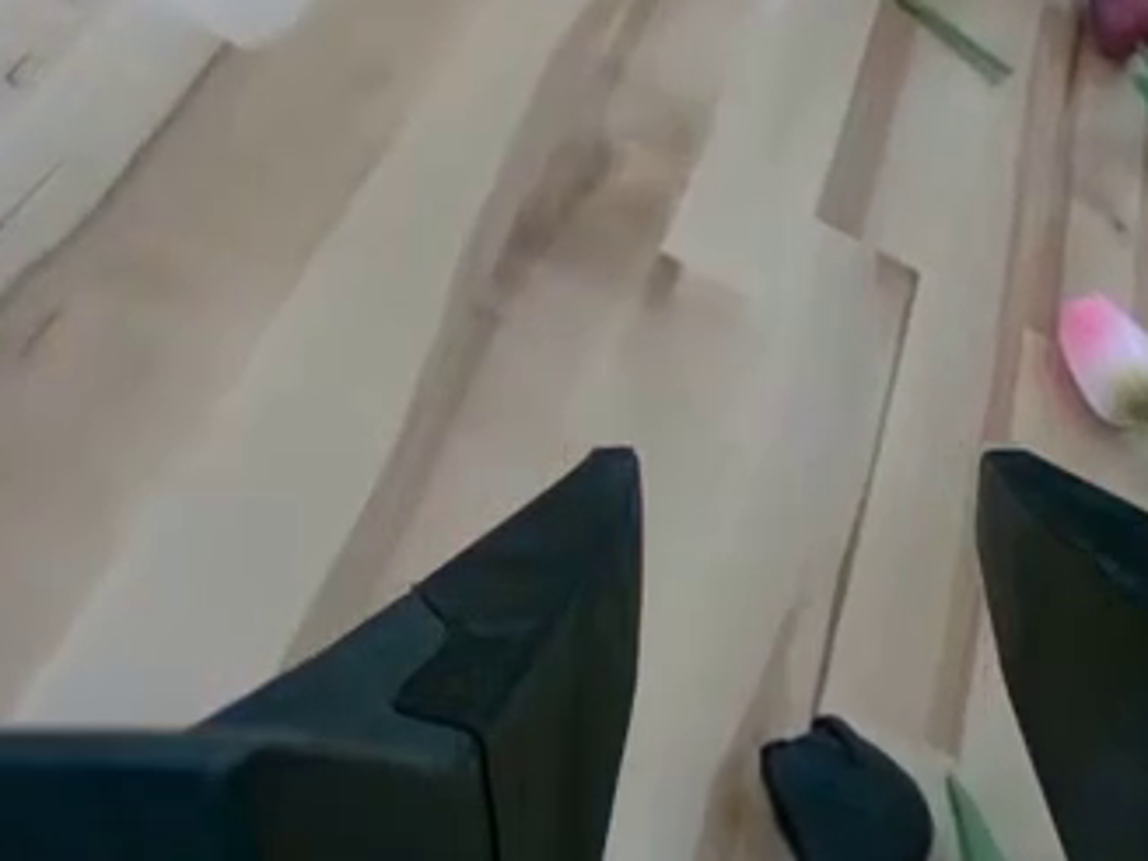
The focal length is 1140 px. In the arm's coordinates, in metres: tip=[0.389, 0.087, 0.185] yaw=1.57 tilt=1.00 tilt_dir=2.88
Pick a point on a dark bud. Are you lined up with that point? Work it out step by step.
Dark bud: at (845, 813)
Going straight down, the gripper lands at: (453, 825)
Offset right in the picture ~ 0.085 m
Offset up in the picture ~ 0.003 m
Picture right, in the arm's axes = (cos(yaw), sin(yaw)) = (cos(1.57), sin(1.57)) = (0.001, 1.000)
Picture up, in the arm's axes = (-sin(yaw), cos(yaw)) = (-1.000, 0.001)
Move = offset right * picture right + offset up * picture up = 0.085 * (0.001, 1.000) + 0.003 * (-1.000, 0.001) = (-0.003, 0.085) m
Target = tip + move = (0.389, 0.087) + (-0.003, 0.085) = (0.386, 0.172) m
Length of the move = sqrt((-0.003)**2 + 0.085**2) = 0.085 m
Lined up (within 0.02 m)? 0.085 >= 0.02, so no
